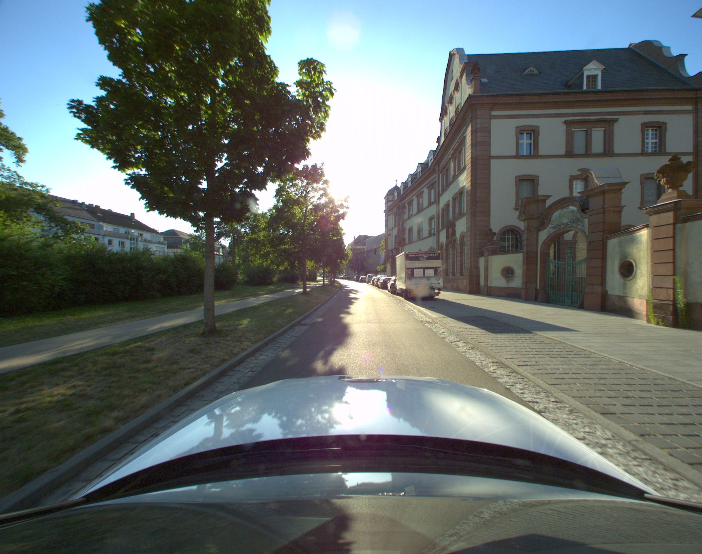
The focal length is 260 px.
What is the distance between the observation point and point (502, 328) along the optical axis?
756 cm

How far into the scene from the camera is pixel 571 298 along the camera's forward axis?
13096 millimetres

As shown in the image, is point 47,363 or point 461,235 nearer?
point 47,363

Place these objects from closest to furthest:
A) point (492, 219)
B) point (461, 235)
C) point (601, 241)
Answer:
point (601, 241)
point (492, 219)
point (461, 235)

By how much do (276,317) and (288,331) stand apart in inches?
64.6

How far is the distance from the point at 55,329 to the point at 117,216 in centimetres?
7816

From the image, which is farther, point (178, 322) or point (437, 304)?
point (437, 304)

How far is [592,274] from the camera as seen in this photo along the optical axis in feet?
35.8

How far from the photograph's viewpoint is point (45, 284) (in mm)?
7494

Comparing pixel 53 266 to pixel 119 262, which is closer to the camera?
pixel 53 266

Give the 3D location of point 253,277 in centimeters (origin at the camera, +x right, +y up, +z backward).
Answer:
(-1004, -20, -2588)

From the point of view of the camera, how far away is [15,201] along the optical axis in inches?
844

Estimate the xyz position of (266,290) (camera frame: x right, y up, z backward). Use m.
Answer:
(-7.82, -1.31, -22.87)

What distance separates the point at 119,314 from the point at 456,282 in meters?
23.6

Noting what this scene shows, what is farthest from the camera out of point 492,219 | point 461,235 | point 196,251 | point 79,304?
point 196,251

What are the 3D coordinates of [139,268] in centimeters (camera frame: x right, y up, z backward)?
(-935, 29, -1135)

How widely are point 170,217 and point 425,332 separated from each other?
701 cm

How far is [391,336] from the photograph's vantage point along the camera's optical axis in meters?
6.85

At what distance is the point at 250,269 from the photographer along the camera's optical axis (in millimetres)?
27856

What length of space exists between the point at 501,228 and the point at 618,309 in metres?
12.1

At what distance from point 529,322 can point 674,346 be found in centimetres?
306

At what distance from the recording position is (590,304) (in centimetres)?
1093

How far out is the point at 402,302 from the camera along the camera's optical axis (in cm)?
1622
